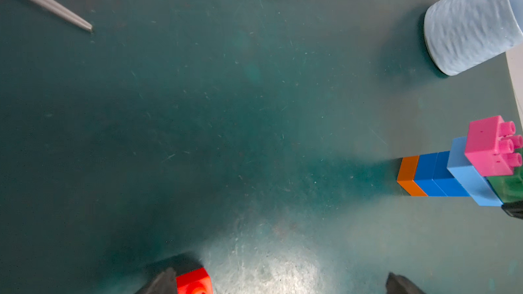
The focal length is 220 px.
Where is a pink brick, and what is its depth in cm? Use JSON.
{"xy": [493, 141], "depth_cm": 16.0}
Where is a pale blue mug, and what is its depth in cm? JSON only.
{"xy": [480, 21], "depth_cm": 25.4}
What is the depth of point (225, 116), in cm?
16.1
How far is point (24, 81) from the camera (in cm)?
11.2
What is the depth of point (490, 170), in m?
0.171
